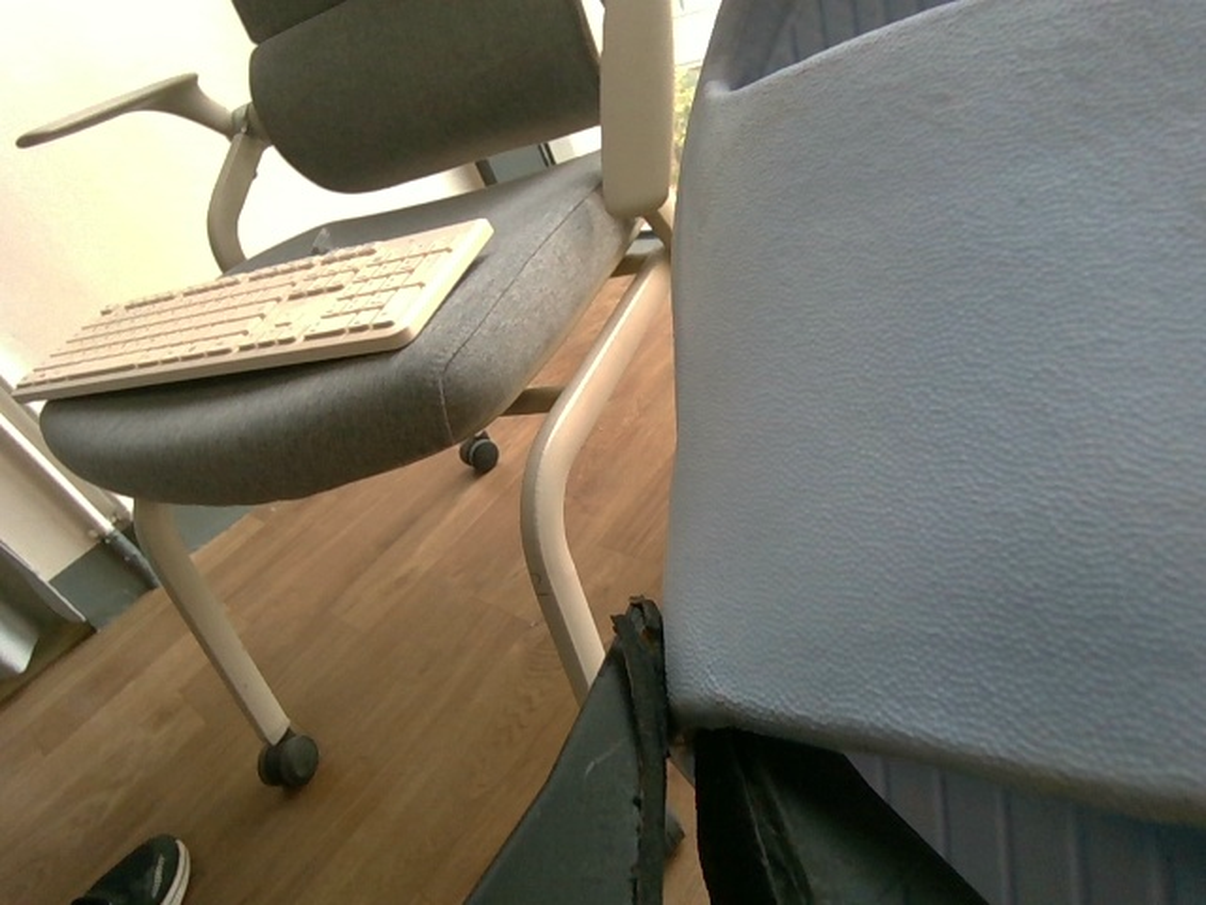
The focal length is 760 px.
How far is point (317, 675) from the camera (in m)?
1.009
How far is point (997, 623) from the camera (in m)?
0.058
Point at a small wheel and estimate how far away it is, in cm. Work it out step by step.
Pixel: (287, 762)
Edges: (259, 758), (319, 758)
Size in the image = 319 - 259 = 60 px
Physical size ~ 6.3 cm
Distance = focal length * physical size / size in the image = 760 * 6.3 / 60 = 79.8 cm
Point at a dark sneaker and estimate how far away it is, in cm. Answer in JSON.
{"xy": [153, 875], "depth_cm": 74.5}
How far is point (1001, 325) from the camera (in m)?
0.062
